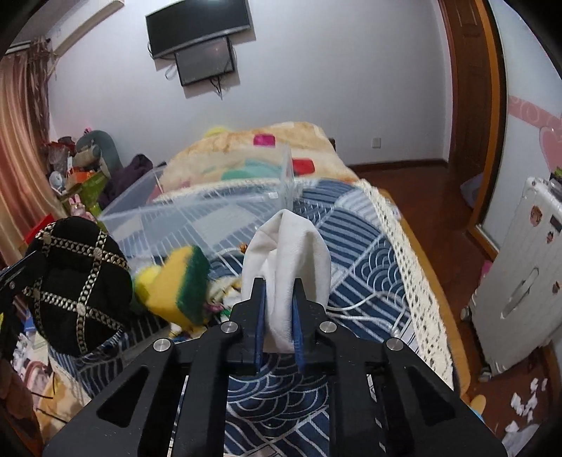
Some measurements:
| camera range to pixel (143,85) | 1.139 m |
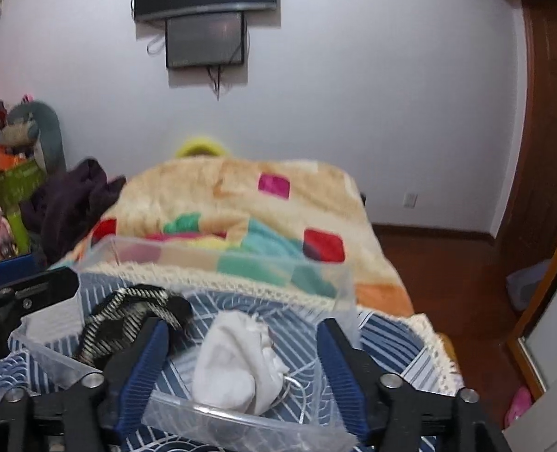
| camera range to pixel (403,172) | 1.607 m |
